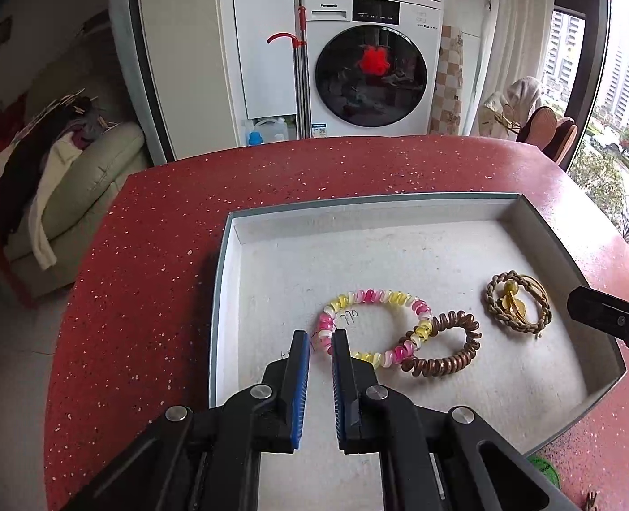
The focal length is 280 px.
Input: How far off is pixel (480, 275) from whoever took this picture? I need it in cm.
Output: It's roughly 20.0 centimetres from the lens.
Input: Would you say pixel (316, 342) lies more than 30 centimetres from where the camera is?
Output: No
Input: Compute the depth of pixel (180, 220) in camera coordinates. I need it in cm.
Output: I'd estimate 26.8 centimetres.
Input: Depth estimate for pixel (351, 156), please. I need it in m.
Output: Its depth is about 0.337 metres.
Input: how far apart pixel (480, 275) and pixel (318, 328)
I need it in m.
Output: Close to 0.141 metres.
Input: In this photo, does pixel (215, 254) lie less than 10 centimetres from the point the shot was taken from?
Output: No
